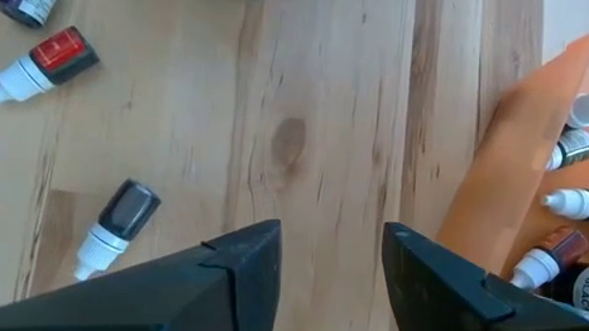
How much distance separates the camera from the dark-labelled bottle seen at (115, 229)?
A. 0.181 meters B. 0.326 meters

A.

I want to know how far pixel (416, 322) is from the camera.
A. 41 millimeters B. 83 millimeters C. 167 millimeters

B.

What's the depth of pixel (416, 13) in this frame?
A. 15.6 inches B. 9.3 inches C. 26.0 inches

B.

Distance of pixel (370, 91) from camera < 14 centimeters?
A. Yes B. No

B.

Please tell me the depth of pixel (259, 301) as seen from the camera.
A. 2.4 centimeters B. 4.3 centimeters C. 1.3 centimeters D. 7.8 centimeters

D.

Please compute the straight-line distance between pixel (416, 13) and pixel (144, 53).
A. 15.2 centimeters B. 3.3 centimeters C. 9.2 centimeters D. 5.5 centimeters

A.

